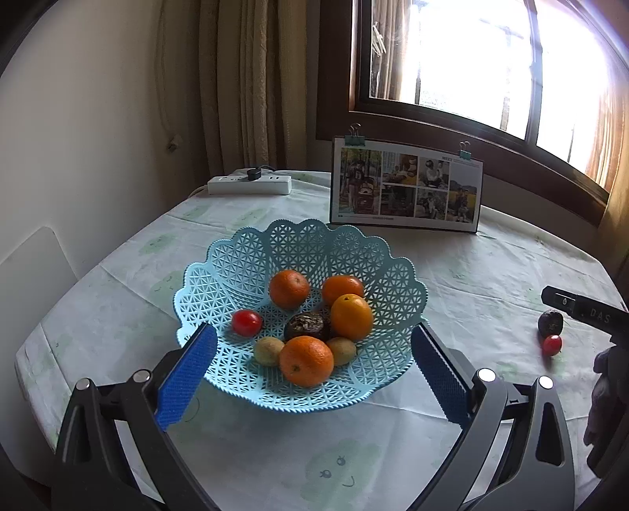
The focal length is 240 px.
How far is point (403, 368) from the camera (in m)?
0.132
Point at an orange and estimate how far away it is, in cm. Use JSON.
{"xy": [306, 361], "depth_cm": 15.4}
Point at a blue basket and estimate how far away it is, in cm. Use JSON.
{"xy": [239, 268], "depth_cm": 25.5}
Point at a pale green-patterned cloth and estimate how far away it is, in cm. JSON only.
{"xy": [370, 454], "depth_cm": 12.9}
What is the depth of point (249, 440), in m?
0.137
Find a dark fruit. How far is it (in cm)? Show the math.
Pixel: (304, 323)
Edge pixels: (284, 326), (329, 326)
Apparent size = 329 − 284 = 45 px
Real size ≈ 3.8 cm
Distance = focal length × real size / apparent size = 240 × 3.8 / 45 = 20.3 cm
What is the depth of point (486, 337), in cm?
20.9
